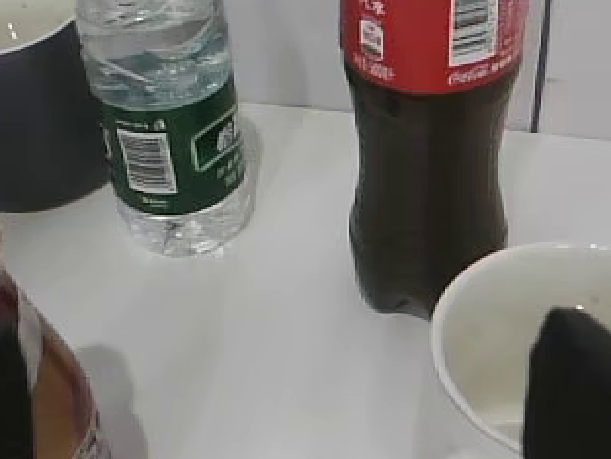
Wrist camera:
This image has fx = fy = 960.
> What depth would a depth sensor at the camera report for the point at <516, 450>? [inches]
8.8
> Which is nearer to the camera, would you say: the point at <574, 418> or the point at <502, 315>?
point at <574, 418>
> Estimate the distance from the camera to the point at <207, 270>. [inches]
15.6
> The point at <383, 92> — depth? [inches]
11.8
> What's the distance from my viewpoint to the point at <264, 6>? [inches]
18.0
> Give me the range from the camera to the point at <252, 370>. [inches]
13.9
